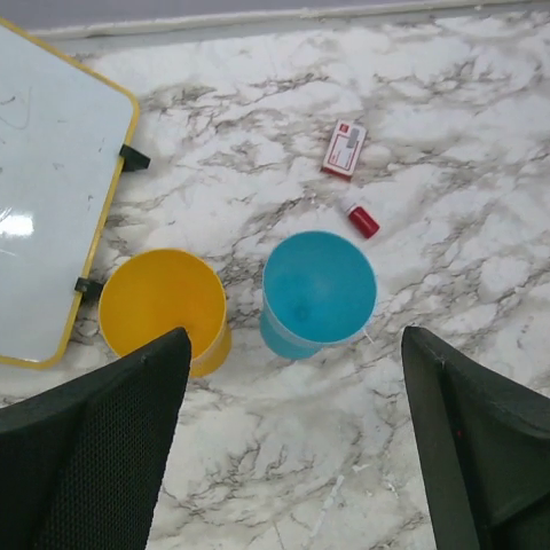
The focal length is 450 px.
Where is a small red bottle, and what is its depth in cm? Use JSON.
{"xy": [353, 211], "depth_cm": 50.2}
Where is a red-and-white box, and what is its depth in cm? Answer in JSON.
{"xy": [348, 138], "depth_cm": 52.8}
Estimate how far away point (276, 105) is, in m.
0.54
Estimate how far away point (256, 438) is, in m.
0.44
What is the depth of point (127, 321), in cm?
31.3
